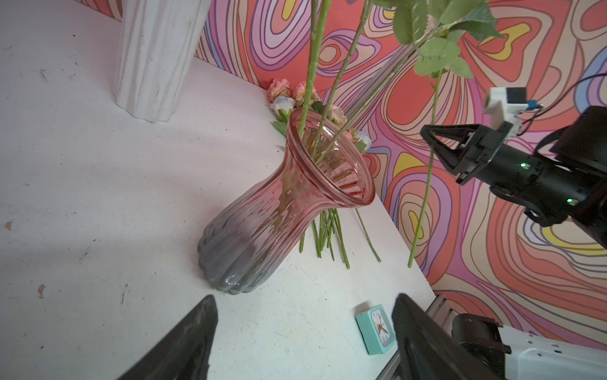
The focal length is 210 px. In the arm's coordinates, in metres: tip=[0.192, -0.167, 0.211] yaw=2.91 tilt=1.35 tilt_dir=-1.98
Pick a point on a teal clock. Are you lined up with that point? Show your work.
Teal clock: pixel (374, 323)
Going straight down, the gripper lands at: (166, 376)
Error right in the image ≈ 0.297 m
Error up in the image ≈ 0.086 m
Image right, in the arm's axes = (cos(yaw), sin(yaw)) = (cos(2.91), sin(2.91)) = (-0.973, 0.230)
Image up, in the arm's axes = (-sin(yaw), cos(yaw)) = (-0.230, -0.973)
Move = error right × image right + error up × image up = 0.297 × (-0.973, 0.230) + 0.086 × (-0.230, -0.973) = (-0.309, -0.015) m
Target = tip + move = (0.192, -0.167) + (-0.309, -0.015) = (-0.117, -0.182) m
Length of the move = √((-0.309)² + (-0.015)²) = 0.309 m
Lined up (within 0.02 m)? 0.309 ≥ 0.02, so no
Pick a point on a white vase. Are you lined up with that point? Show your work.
White vase: pixel (163, 25)
Going straight down, the gripper lands at: (166, 376)
Error right in the image ≈ -0.165 m
Error up in the image ≈ 0.269 m
Image right, in the arm's axes = (cos(yaw), sin(yaw)) = (cos(2.91), sin(2.91)) = (-0.973, 0.230)
Image up, in the arm's axes = (-sin(yaw), cos(yaw)) = (-0.230, -0.973)
Move = error right × image right + error up × image up = -0.165 × (-0.973, 0.230) + 0.269 × (-0.230, -0.973) = (0.099, -0.300) m
Target = tip + move = (0.192, -0.167) + (0.099, -0.300) = (0.291, -0.467) m
Length of the move = √(0.099² + (-0.300)²) = 0.316 m
Lined up (within 0.02 m)? 0.316 ≥ 0.02, so no
